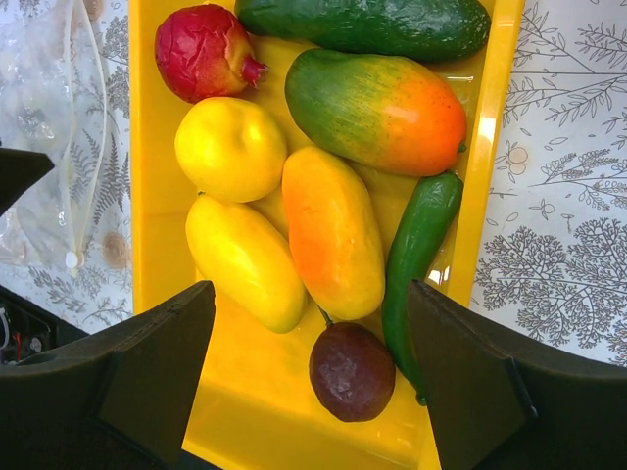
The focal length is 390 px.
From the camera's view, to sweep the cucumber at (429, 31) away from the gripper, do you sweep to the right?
yes
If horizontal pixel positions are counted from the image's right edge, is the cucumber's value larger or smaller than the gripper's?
smaller
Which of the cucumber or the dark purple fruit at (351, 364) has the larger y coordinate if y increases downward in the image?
the dark purple fruit
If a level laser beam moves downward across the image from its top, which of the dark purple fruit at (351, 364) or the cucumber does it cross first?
the cucumber
